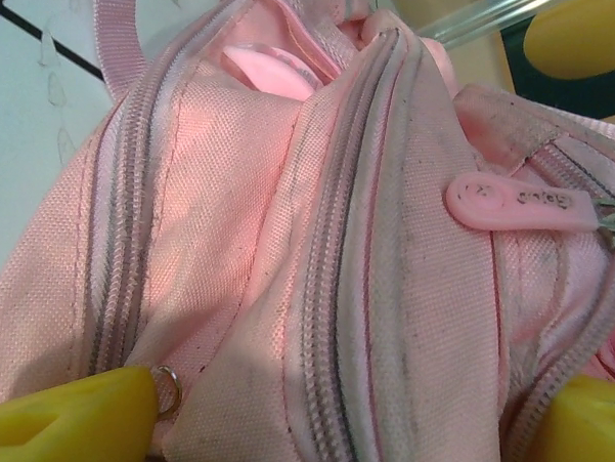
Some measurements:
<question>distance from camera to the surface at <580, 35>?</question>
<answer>approximately 57.4 centimeters</answer>
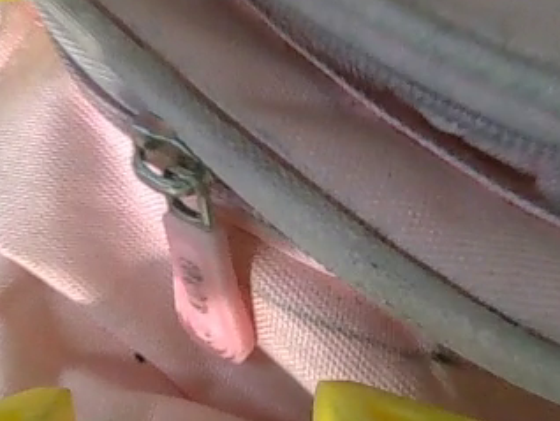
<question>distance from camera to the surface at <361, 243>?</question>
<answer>approximately 9.3 centimeters</answer>
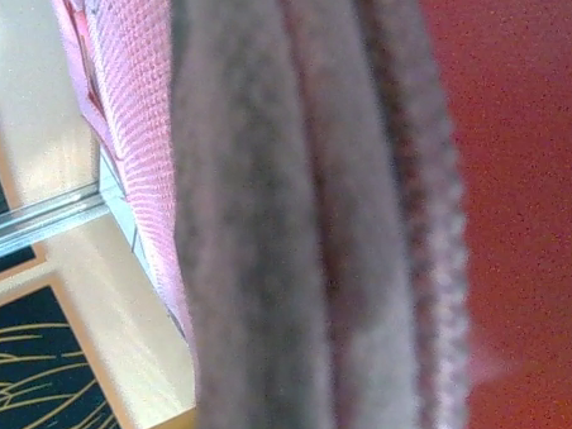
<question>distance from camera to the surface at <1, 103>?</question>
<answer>approximately 49.1 centimeters</answer>
